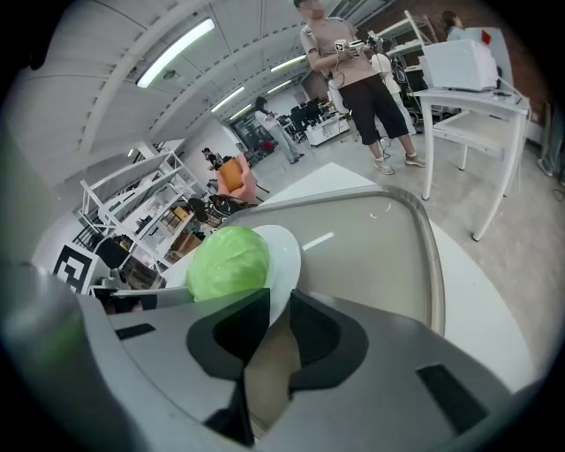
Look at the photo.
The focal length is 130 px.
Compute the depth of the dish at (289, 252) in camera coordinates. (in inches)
~5.6 inches
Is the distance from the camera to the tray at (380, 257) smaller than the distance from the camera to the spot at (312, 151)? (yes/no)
Yes
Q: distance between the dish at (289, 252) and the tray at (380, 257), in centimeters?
~8.8 centimeters
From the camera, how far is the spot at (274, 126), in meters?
~2.376 meters
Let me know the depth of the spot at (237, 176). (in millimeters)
~2064 millimeters
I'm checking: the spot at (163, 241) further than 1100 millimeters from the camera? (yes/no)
Yes
